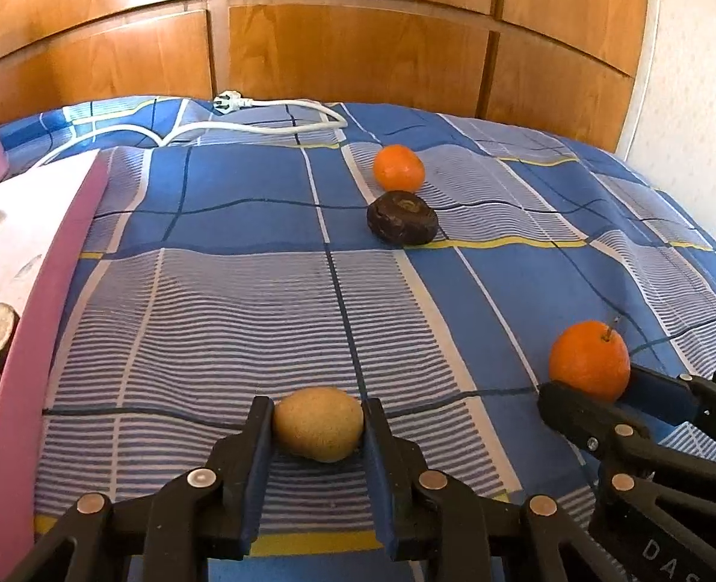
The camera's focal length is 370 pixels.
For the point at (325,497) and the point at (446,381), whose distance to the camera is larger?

The point at (446,381).

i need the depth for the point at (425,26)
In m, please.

0.397 meters.

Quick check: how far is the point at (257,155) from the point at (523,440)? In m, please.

0.264 meters.

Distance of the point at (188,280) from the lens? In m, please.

0.169 meters.

